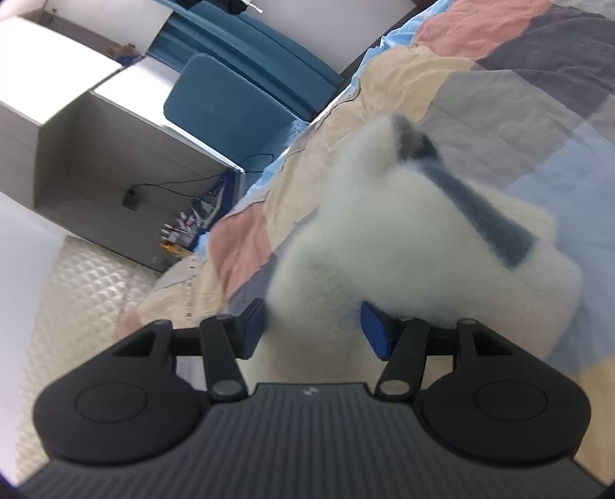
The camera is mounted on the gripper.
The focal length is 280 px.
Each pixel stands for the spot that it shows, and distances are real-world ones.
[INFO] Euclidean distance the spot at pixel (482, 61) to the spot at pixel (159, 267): 136.3 cm
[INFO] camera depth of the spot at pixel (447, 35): 30.2 cm
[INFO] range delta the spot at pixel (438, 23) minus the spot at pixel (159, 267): -87.3 cm
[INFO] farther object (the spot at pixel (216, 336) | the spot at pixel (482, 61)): The spot at pixel (482, 61)
